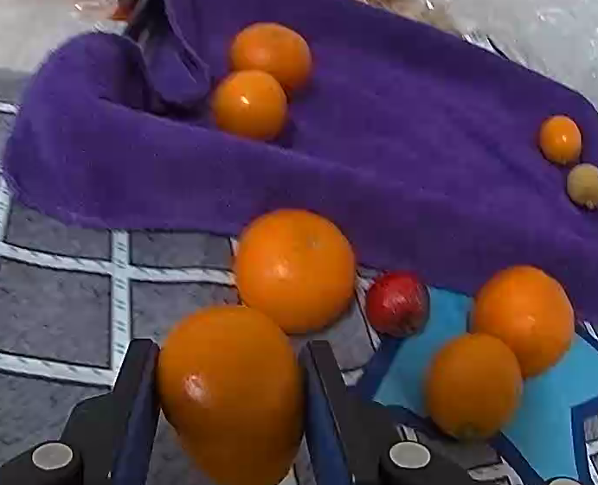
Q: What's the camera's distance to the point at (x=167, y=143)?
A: 159 millimetres.
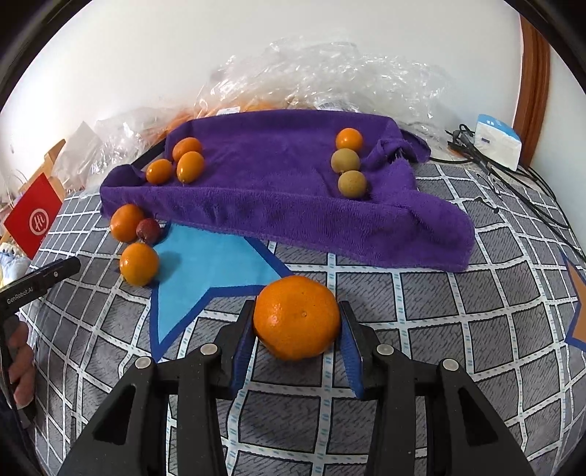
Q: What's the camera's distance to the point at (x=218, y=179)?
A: 220 millimetres.
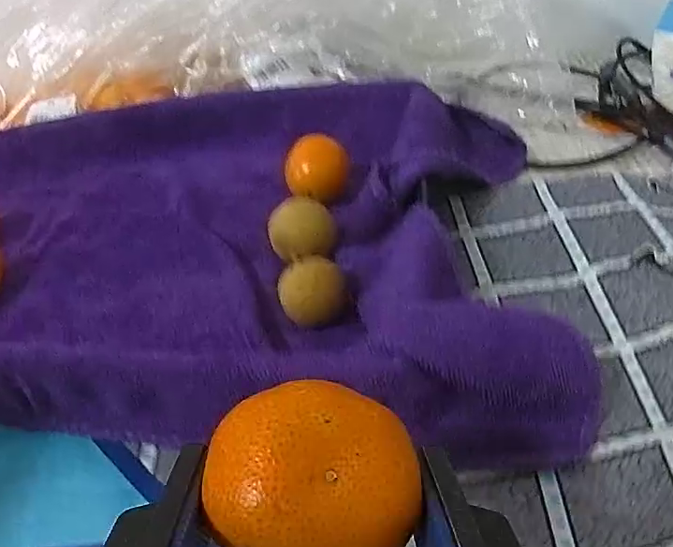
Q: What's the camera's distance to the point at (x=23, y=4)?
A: 366 millimetres.
